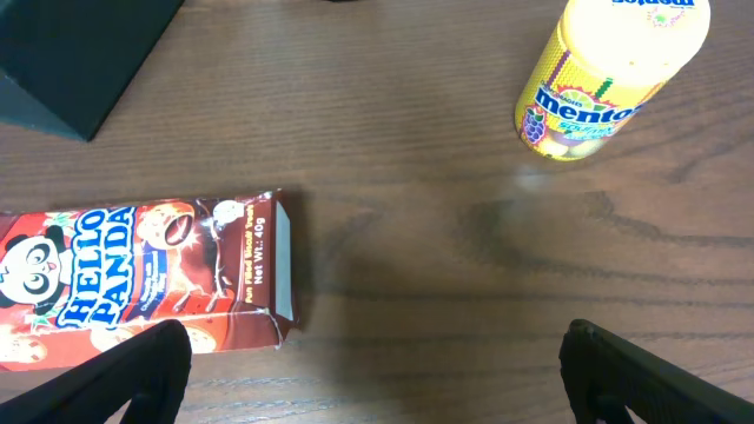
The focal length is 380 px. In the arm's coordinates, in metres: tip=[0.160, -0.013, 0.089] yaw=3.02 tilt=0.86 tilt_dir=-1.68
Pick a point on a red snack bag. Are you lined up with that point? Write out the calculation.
Red snack bag: at (116, 269)
Spot straight below the gripper: (376, 368)
Error right in the picture ≈ -0.112 m
Error up in the picture ≈ 0.037 m
Picture right, in the arm's axes = (cos(yaw), sin(yaw)) = (cos(3.02), sin(3.02)) = (-0.993, 0.121)
Picture up, in the arm's axes = (-sin(yaw), cos(yaw)) = (-0.121, -0.993)
Move = error right * picture right + error up * picture up = -0.112 * (-0.993, 0.121) + 0.037 * (-0.121, -0.993) = (0.107, -0.050) m
New position = tip + move = (0.160, -0.013) + (0.107, -0.050) = (0.267, -0.063) m
Distance to move = sqrt(0.107^2 + (-0.050)^2) = 0.118 m
Lined up (within 0.02 m)? 0.118 >= 0.02, so no
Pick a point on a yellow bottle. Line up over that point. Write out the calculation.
Yellow bottle: at (624, 41)
Spot straight below the gripper: (376, 368)
Error right in the picture ≈ 0.102 m
Error up in the picture ≈ 0.119 m
Picture right, in the arm's axes = (cos(yaw), sin(yaw)) = (cos(3.02), sin(3.02)) = (-0.993, 0.121)
Picture up, in the arm's axes = (-sin(yaw), cos(yaw)) = (-0.121, -0.993)
Move = error right * picture right + error up * picture up = 0.102 * (-0.993, 0.121) + 0.119 * (-0.121, -0.993) = (-0.116, -0.106) m
New position = tip + move = (0.160, -0.013) + (-0.116, -0.106) = (0.044, -0.119) m
Distance to move = sqrt((-0.116)^2 + (-0.106)^2) = 0.157 m
Already lined up (within 0.02 m)? 0.157 >= 0.02, so no
